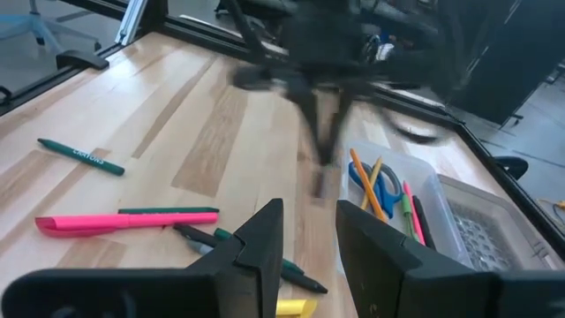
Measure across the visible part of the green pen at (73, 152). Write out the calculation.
Actual size ≈ 9.1 cm
Edge pixels: (37, 139), (124, 172)
Apparent size = √((124 - 37)² + (172 - 139)²) = 93 px
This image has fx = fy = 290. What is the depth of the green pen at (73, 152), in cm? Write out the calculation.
Depth = focal length × actual size / apparent size = 290 × 9.1 / 93 = 28.4 cm
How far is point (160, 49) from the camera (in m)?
0.53
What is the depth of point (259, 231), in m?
0.08
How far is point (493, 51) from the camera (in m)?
3.34
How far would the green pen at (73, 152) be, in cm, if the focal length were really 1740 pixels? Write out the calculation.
Depth = focal length × actual size / apparent size = 1740 × 9.1 / 93 = 170.3 cm
